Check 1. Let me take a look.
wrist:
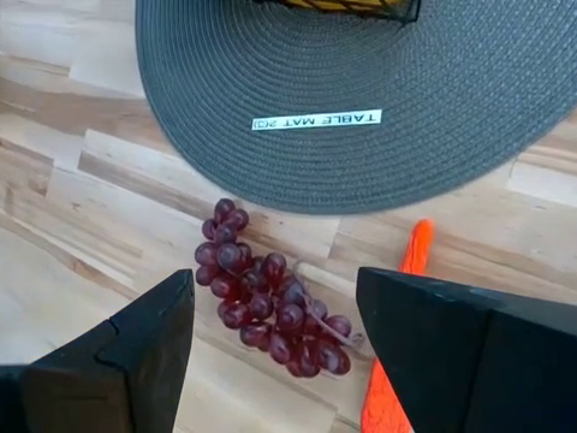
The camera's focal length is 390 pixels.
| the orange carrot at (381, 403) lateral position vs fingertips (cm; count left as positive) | -8.0 |
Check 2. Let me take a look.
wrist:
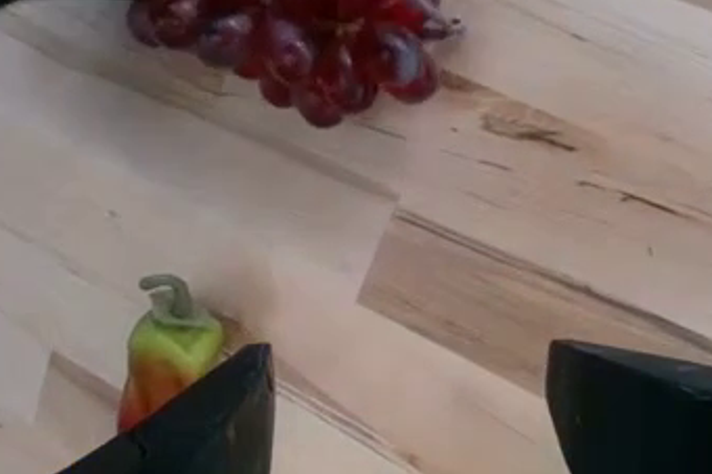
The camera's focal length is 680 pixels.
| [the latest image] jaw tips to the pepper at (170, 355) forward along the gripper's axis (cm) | 11.5 |
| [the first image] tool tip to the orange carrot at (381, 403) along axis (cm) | 9.9 |
